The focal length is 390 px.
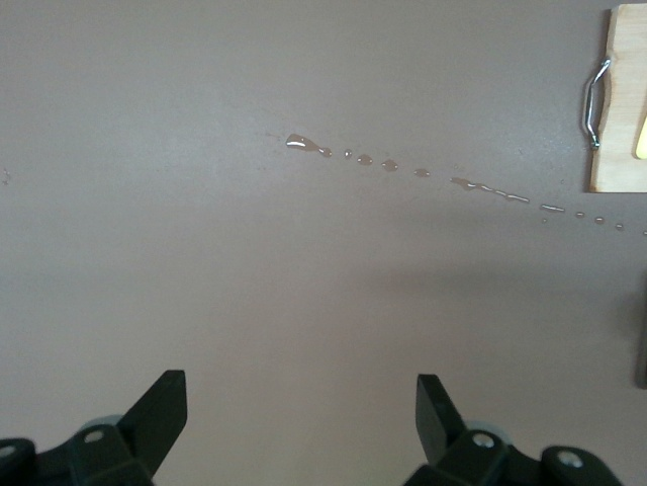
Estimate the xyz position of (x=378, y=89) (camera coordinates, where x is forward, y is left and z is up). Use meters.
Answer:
(0.542, -0.072, 0.219)

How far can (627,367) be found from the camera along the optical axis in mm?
599

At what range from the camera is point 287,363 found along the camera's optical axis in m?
0.620

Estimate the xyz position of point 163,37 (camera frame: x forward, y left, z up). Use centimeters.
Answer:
(54.0, 22.7, 29.1)

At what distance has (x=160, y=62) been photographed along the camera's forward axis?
546mm

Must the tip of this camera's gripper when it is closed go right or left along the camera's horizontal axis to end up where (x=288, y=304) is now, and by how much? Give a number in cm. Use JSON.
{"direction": "left", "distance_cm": 4.8}

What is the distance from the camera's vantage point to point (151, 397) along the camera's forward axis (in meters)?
0.130

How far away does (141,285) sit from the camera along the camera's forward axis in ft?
1.987

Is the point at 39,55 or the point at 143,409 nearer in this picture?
the point at 143,409

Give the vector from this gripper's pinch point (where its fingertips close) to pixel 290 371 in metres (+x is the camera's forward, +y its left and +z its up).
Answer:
(0.457, 0.047, -0.134)

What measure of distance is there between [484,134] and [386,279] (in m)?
0.250

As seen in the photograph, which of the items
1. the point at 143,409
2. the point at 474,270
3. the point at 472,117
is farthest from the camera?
the point at 474,270

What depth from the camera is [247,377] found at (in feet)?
2.055

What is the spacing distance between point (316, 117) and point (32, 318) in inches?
21.61

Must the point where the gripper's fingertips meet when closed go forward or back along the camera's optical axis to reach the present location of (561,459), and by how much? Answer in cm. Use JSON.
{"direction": "back", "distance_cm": 6.8}

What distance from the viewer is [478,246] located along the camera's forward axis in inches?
22.68

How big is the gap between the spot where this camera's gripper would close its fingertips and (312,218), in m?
0.427

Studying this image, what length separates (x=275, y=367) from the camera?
621 millimetres

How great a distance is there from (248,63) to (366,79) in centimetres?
16.6

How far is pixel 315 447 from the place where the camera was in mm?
644

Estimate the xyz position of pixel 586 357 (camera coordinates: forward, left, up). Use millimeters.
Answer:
(599, -402, -170)

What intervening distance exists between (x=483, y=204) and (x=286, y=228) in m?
0.289

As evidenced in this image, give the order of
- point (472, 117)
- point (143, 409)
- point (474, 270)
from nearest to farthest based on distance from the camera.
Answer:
point (143, 409) → point (472, 117) → point (474, 270)

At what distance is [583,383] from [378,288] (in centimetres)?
35.7

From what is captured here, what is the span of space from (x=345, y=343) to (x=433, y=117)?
1.172ft

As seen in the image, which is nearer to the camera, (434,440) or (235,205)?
(434,440)
